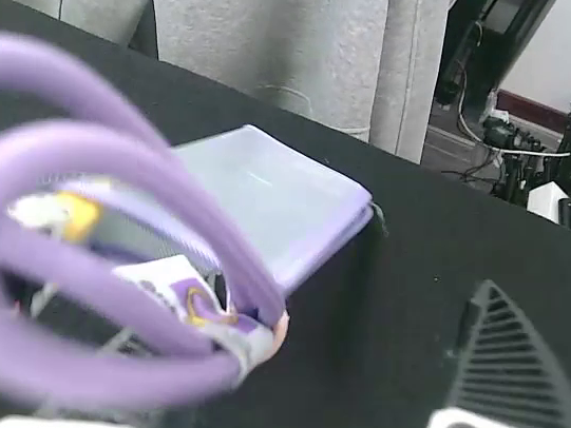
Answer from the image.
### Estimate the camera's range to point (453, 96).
It's roughly 1.535 m from the lens.

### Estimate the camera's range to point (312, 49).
It's roughly 0.573 m from the lens.

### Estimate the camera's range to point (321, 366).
It's roughly 0.302 m from the lens.

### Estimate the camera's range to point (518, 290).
It's roughly 0.346 m from the lens.

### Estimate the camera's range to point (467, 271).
It's roughly 0.352 m from the lens.

